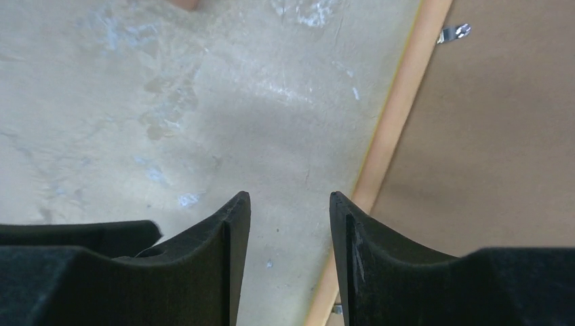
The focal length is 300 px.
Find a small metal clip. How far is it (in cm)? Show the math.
Position in the image: (455, 31)
Edge pixels: (438, 36), (470, 28)
Span in the image = √((470 − 438)² + (36 − 28)²) = 33 px
Actual span ≈ 1.9 cm
Distance = focal length × actual span ÷ span in the image = 300 × 1.9 ÷ 33 = 17.3 cm
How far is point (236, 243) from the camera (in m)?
0.108
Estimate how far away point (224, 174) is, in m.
0.236
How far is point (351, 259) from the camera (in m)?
0.094
